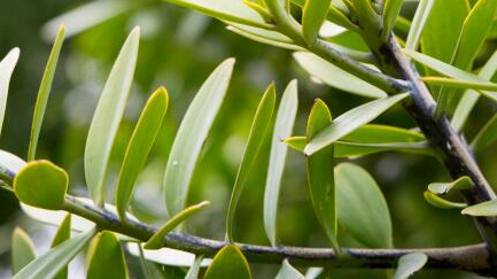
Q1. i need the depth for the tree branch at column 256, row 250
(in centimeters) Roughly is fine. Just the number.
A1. 29

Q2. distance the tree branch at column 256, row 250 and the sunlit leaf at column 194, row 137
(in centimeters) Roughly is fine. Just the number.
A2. 3

